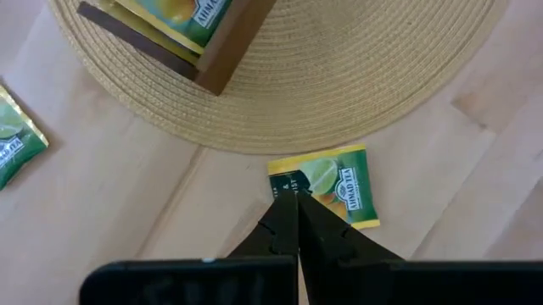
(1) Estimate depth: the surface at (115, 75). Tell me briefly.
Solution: Seen from the camera, the surface at (115, 75) lies at a depth of 22.7 centimeters.
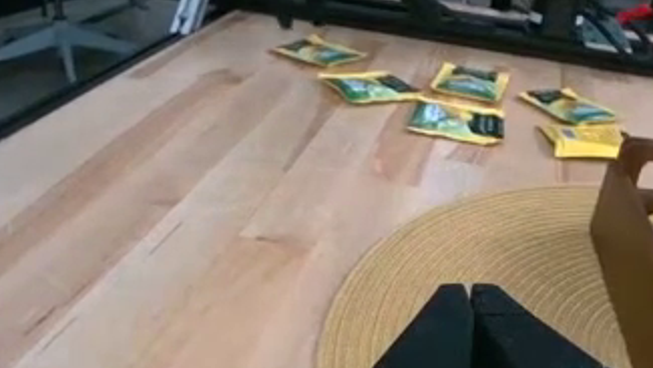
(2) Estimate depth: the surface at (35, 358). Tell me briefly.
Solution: Seen from the camera, the surface at (35, 358) lies at a depth of 29.4 centimeters.
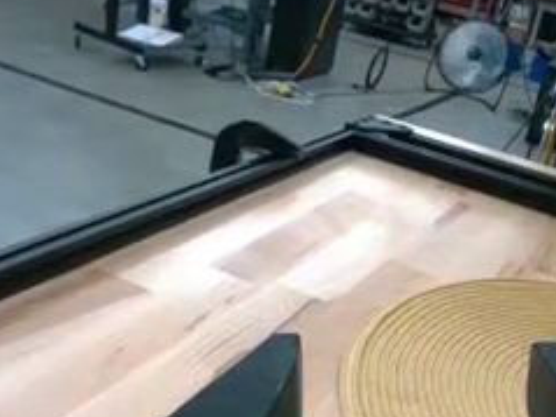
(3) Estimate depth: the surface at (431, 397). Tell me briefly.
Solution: Seen from the camera, the surface at (431, 397) lies at a depth of 35.5 centimeters.
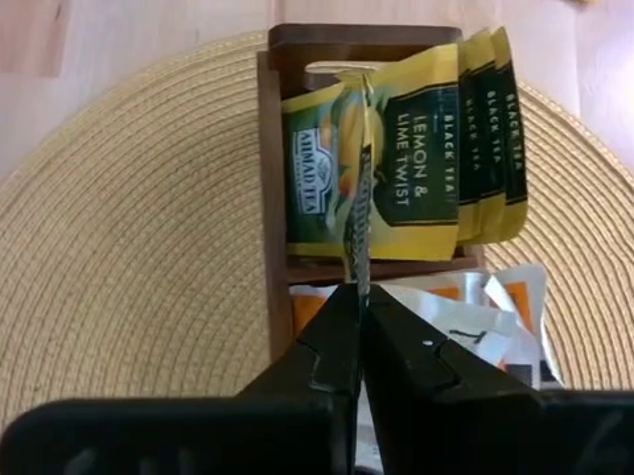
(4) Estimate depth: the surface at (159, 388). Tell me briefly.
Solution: Seen from the camera, the surface at (159, 388) lies at a depth of 18.4 centimeters.
